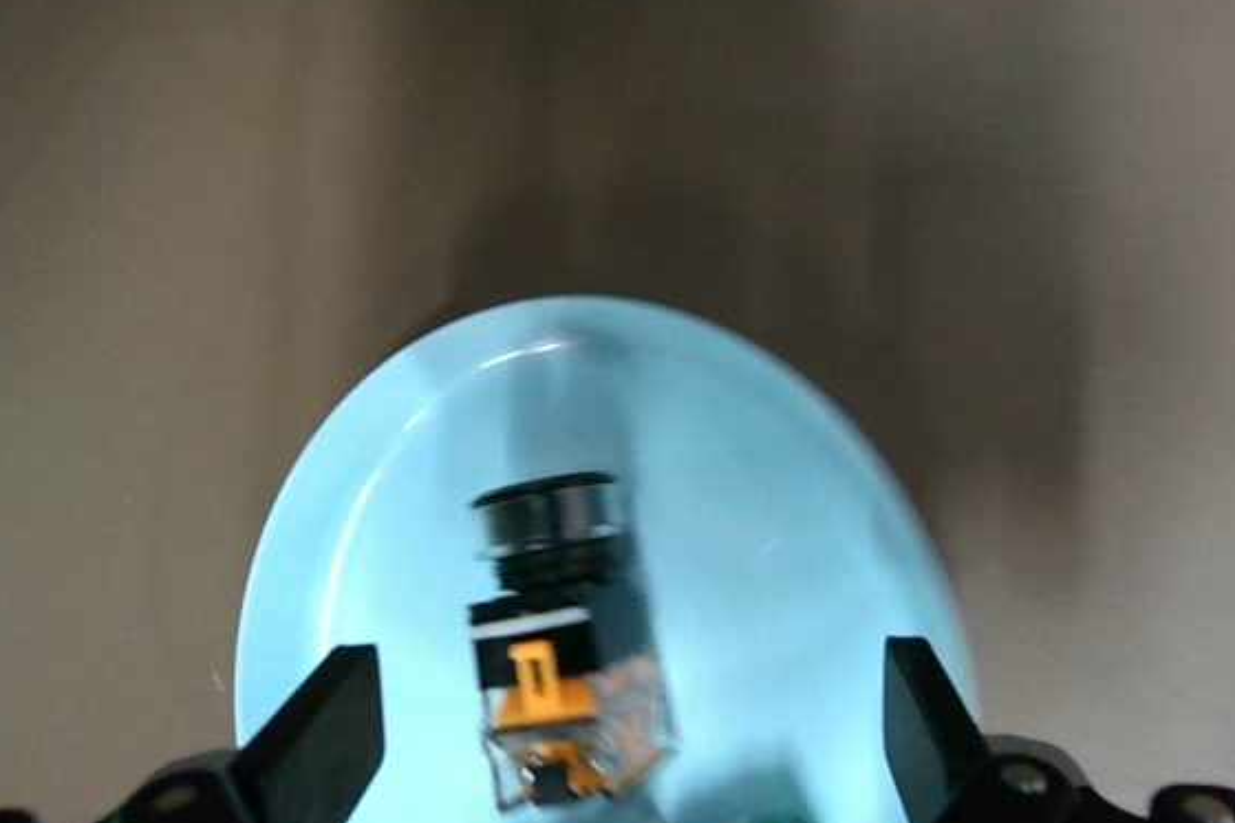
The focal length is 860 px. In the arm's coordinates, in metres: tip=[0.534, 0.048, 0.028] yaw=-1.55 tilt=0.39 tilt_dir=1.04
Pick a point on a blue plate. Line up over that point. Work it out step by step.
Blue plate: pixel (784, 546)
Spot straight below the gripper: (703, 617)
Offset right in the picture ≈ 0.020 m
Offset up in the picture ≈ 0.017 m
Picture right, in the arm's axes = (cos(yaw), sin(yaw)) = (cos(-1.55), sin(-1.55)) = (0.021, -1.000)
Picture up, in the arm's axes = (-sin(yaw), cos(yaw)) = (1.000, 0.021)
Move = offset right * picture right + offset up * picture up = 0.020 * (0.021, -1.000) + 0.017 * (1.000, 0.021) = (0.017, -0.020) m
Target = tip + move = (0.534, 0.048) + (0.017, -0.020) = (0.551, 0.028) m
Distance to move = sqrt(0.017^2 + (-0.020)^2) = 0.026 m
Already lined up (within 0.02 m)? 0.026 >= 0.02, so no
